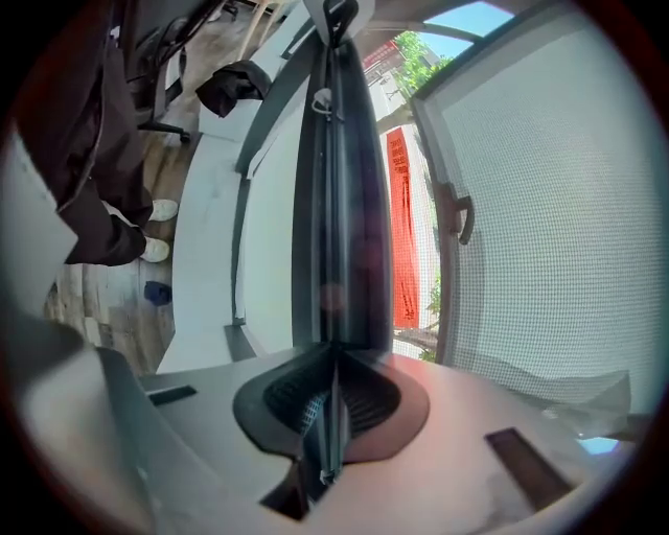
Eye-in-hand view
The distance from the surface at (203,189) to the handle at (467,221) is 44 inches.
Of the surface at (238,218) and the handle at (467,221), the camera is farther from the surface at (238,218).
The estimated depth of the surface at (445,274) from the camera is 12 inches.
Of the surface at (203,189) and the surface at (474,240), the camera is farther from the surface at (203,189).
The camera is separated from the surface at (223,263) by 29 inches.
The camera is separated from the surface at (226,304) by 29 inches.
The surface at (243,304) sits 31 inches from the camera.
